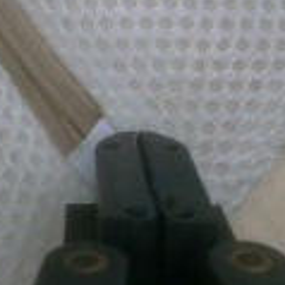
Tell me how far into the scene the point at (247, 278) sits, measured from the camera. Tell me briefly.
Looks like 6.5 cm.
How far away does the point at (257, 171) sit from the point where this was shot? Answer in a sentence.
It's roughly 9.9 cm from the lens.
How far does the point at (257, 171) sit from the point at (283, 75)? Answer in a sentence.
That's roughly 1.8 cm.
At what distance from the camera does the point at (283, 75) appear? Tell me briefly.
10.0 cm from the camera.
At what distance from the camera does the point at (8, 1) appear? Answer in a sentence.
I'd say 9.9 cm.
